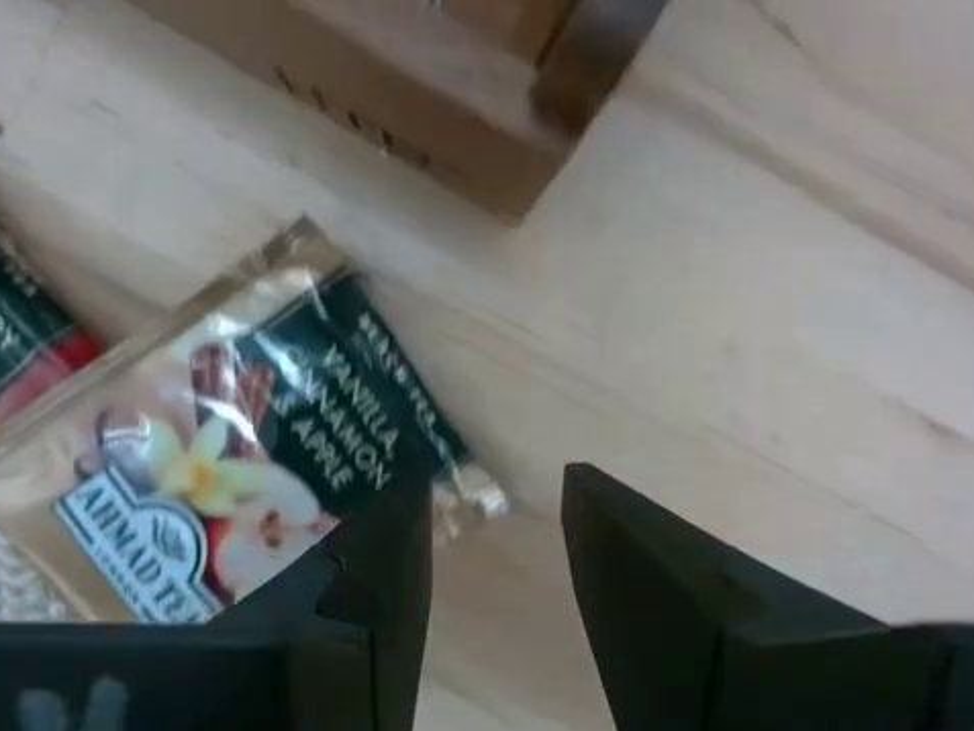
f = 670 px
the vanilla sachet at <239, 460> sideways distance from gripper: 5 cm left
